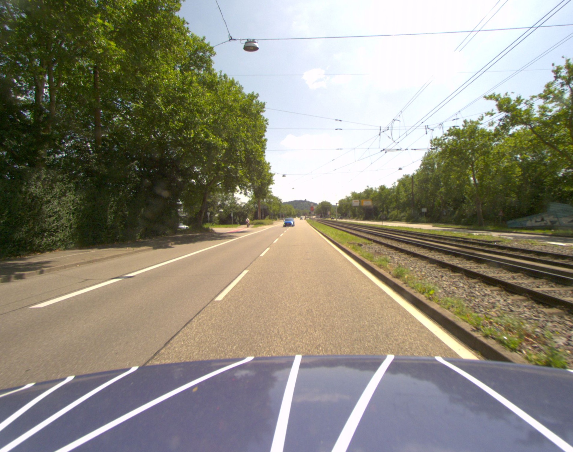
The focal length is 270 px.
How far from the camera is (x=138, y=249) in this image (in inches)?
612

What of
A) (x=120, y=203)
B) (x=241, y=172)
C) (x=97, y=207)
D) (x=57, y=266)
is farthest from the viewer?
(x=241, y=172)

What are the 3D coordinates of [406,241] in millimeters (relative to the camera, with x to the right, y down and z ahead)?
(7352, 966, 16243)

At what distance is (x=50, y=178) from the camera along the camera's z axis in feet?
45.9

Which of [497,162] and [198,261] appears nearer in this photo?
[198,261]

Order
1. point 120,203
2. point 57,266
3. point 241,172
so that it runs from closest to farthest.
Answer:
1. point 57,266
2. point 120,203
3. point 241,172

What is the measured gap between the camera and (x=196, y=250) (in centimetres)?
1539

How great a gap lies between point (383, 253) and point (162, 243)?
47.3 ft

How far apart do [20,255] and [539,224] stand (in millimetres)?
51415

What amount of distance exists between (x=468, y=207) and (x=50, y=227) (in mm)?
60509

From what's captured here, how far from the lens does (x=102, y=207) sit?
1649cm

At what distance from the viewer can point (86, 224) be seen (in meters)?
15.4

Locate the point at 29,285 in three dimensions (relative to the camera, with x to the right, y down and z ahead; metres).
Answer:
(-7.38, 1.70, 8.29)

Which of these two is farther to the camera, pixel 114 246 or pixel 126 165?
pixel 126 165

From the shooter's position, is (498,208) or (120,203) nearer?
(120,203)

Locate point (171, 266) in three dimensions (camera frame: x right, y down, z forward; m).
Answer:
(-4.21, 1.51, 10.36)

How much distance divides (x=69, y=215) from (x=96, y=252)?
2345 mm

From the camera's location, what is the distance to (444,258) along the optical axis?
10307 mm

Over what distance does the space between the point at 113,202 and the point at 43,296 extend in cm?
1190

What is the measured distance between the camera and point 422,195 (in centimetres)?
6853

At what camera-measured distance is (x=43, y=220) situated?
12.9m

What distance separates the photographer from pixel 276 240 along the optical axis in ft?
65.2

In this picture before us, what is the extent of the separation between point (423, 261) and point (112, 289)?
9.28m
